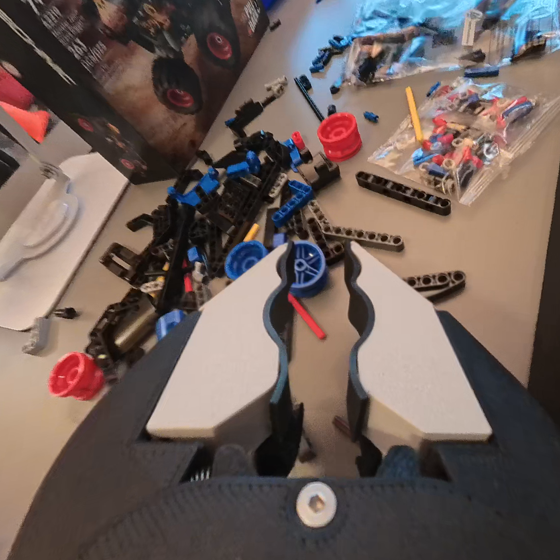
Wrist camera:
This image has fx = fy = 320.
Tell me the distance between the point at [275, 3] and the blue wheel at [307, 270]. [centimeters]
About 44.9 centimeters, straight-line.

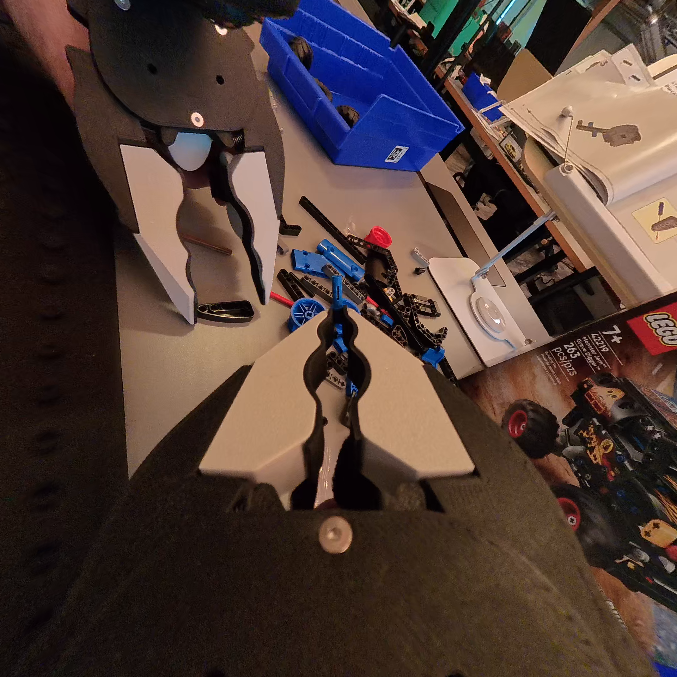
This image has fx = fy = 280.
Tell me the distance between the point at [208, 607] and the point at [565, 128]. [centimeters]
About 49.0 centimeters, straight-line.

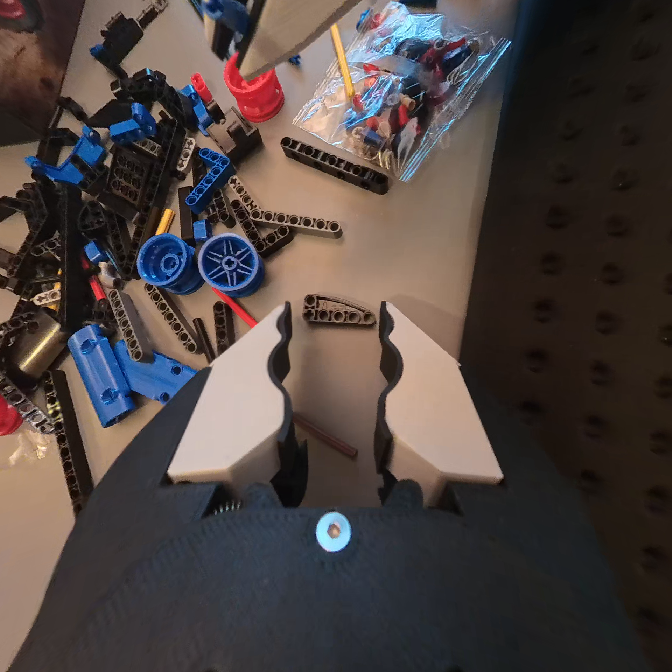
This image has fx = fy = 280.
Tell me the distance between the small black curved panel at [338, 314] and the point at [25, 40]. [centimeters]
About 28.7 centimeters, straight-line.

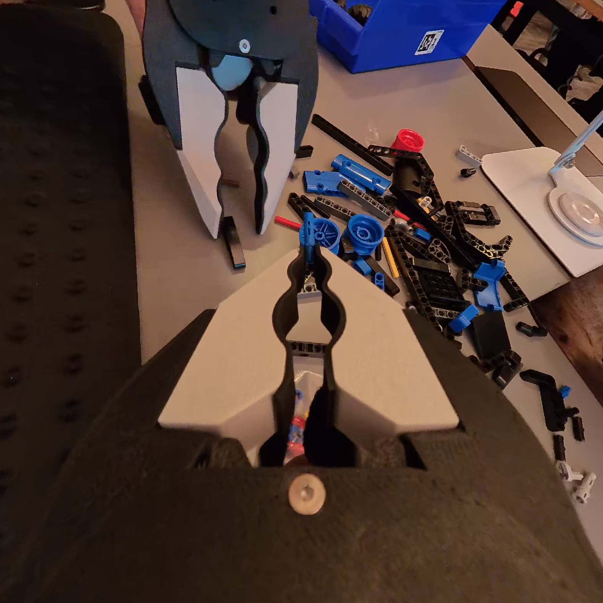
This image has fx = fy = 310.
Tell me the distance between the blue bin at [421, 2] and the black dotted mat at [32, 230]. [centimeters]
About 45.2 centimeters, straight-line.

